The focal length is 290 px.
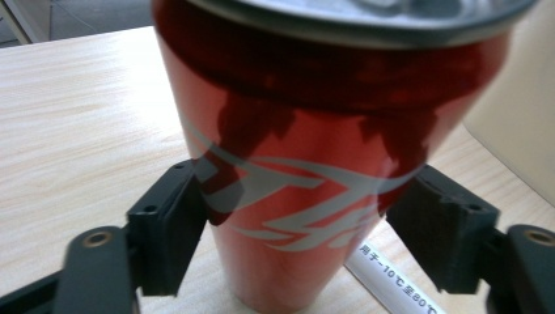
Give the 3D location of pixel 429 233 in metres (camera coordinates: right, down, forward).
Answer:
(0.042, 0.021, 0.078)

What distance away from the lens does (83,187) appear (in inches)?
6.99

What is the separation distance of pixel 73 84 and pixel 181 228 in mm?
231

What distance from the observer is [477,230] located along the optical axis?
0.07 meters

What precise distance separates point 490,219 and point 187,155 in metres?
0.17

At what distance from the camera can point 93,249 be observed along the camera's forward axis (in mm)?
58

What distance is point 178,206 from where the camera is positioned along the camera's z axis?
7.3 centimetres

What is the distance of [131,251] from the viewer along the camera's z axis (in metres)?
0.06

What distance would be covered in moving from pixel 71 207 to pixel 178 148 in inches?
2.85

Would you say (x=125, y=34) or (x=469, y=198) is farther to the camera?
(x=125, y=34)

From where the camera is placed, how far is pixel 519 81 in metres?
0.19

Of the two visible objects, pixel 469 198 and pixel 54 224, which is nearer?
pixel 469 198

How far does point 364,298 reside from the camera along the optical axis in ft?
0.49

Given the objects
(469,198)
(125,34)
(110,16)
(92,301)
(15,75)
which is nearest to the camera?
(92,301)

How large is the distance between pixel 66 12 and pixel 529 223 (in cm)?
201.1

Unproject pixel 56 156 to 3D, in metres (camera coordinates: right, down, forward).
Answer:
(-0.149, -0.001, 0.190)

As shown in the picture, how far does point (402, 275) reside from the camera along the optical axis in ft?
0.48

